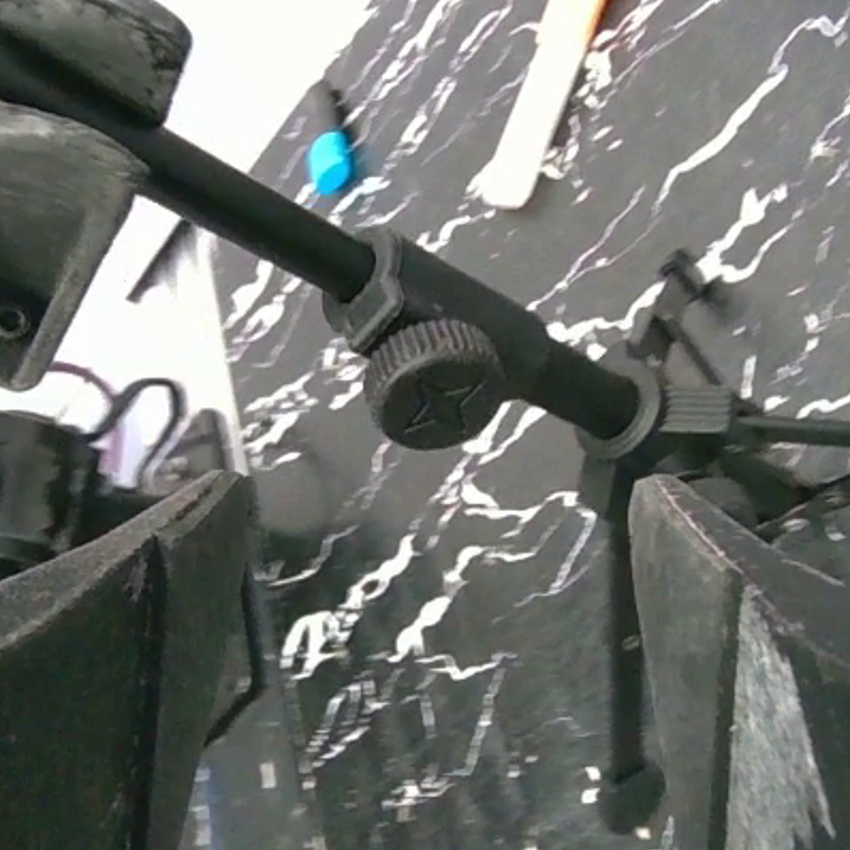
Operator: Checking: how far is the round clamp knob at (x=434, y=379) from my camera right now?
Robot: 14.3 centimeters.
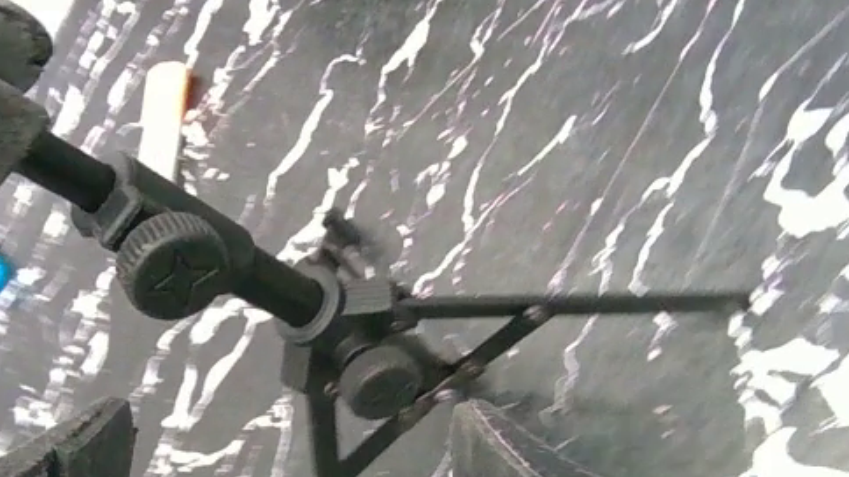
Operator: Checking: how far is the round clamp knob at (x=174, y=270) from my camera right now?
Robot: 15.1 centimeters.
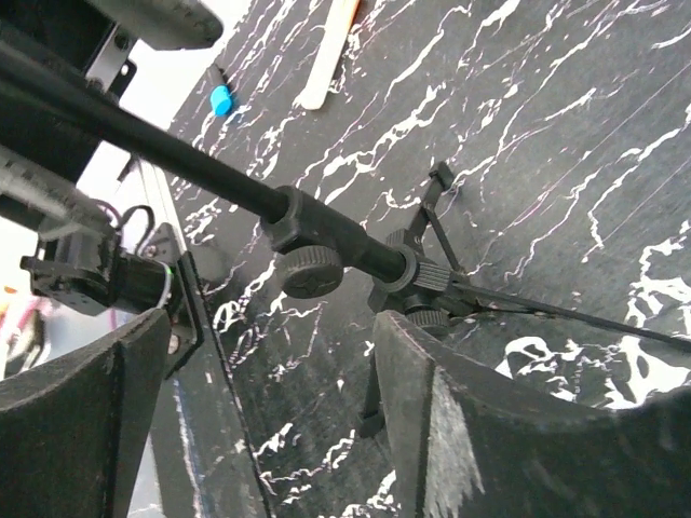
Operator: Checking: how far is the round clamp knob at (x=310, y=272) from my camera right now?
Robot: 15.2 centimeters.
